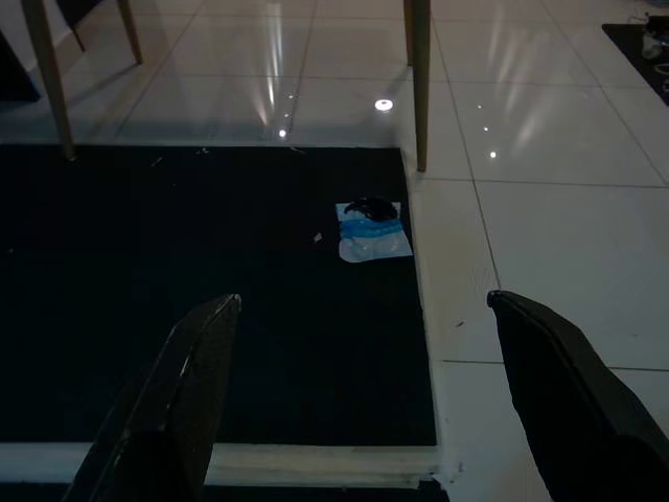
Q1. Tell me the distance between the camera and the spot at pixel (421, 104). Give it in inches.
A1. 41.7

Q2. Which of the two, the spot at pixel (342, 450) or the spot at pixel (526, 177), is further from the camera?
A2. spot at pixel (526, 177)

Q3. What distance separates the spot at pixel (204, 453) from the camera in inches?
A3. 3.1

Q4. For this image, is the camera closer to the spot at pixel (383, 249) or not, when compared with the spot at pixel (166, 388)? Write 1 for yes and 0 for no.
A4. 0

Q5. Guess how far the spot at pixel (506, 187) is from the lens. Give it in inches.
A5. 44.8

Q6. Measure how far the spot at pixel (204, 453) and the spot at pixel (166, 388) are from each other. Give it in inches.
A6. 0.7

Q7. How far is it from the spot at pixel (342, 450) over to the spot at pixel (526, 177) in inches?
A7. 34.1

